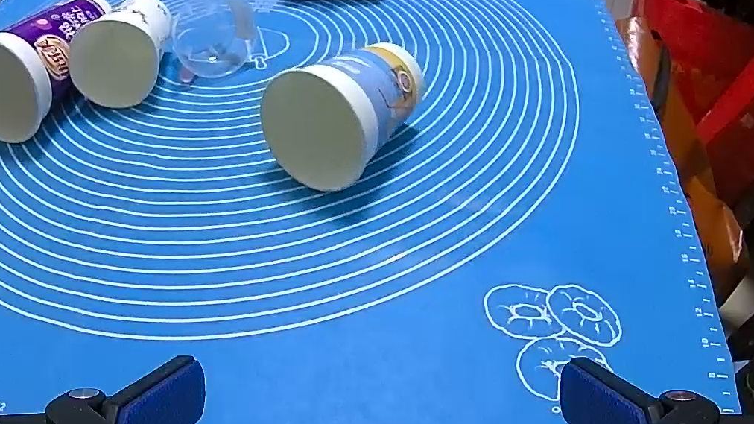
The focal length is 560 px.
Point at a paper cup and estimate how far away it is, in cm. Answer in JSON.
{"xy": [340, 113], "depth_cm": 26.5}
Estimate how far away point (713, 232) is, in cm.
68.0
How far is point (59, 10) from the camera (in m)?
0.328
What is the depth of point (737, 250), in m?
0.666
